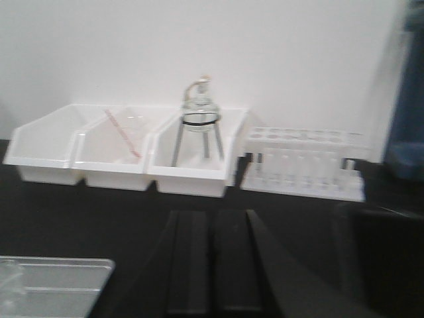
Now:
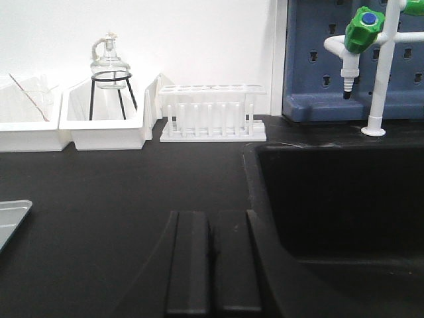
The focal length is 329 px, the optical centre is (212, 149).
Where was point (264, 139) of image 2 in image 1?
[361, 199]
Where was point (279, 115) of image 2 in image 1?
[382, 163]
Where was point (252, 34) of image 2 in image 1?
[355, 73]
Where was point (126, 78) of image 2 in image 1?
[215, 121]
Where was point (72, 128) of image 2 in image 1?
[157, 173]
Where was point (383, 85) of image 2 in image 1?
out of view
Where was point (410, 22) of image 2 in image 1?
out of view
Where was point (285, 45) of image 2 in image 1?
[396, 87]
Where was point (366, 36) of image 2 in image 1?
out of view
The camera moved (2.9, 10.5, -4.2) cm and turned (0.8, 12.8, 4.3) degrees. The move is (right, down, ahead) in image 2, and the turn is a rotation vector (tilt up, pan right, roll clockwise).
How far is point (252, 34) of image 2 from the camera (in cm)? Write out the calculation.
Match in image 1: (355, 73)
Lens distortion: small
Without the rotation = (355, 73) rotated by (-0.8, -12.8, -4.3) degrees = (269, 75)
Parallax in y = 75 - 34 = 41 px
Pixels from centre = 75 - 149 = -74 px
Depth = (focal length * move down - pixels from centre * move ahead) / parallax = (329 * 10.5 - (-74) * (-4.2)) / 41 = (3454.5 - 310.8) / 41 = 3143.7 / 41 = 76.7 cm
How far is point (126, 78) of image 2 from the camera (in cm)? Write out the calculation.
Match in image 1: (215, 121)
Lens distortion: small
Without the rotation = (215, 121) rotated by (-0.8, -12.8, -4.3) degrees = (138, 128)
Parallax in y = 128 - 78 = 50 px
Pixels from centre = 128 - 149 = -21 px
Depth = (focal length * move down - pixels from centre * move ahead) / parallax = (329 * 10.5 - (-21) * (-4.2)) / 50 = (3454.5 - 88.2) / 50 = 3366.3 / 50 = 67.3 cm
